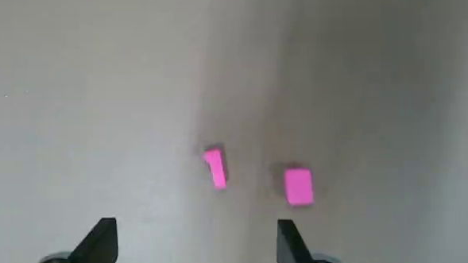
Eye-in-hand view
fingertips—the pink block @ (297, 178) distance? Answer in cm. Round it. 16 centimeters
